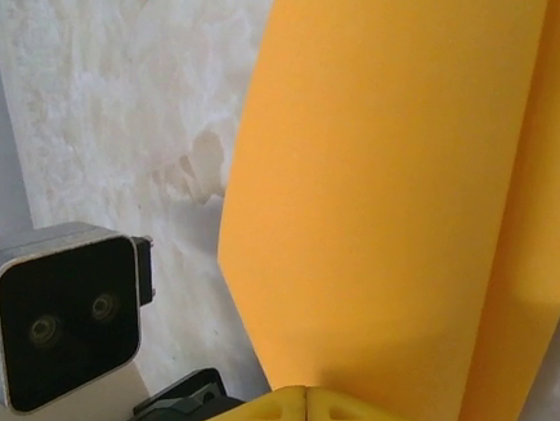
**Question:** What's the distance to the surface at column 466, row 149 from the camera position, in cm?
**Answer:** The camera is 7.8cm from the surface at column 466, row 149.

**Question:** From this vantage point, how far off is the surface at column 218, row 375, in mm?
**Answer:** Maybe 202mm.

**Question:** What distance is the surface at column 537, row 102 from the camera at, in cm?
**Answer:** It's roughly 7.6cm from the lens.

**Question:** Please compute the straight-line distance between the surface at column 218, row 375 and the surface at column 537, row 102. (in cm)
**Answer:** The distance is about 16.4cm.

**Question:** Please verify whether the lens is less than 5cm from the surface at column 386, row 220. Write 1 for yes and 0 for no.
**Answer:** 0

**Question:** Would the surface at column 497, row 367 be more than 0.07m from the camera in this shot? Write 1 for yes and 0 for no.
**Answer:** 1

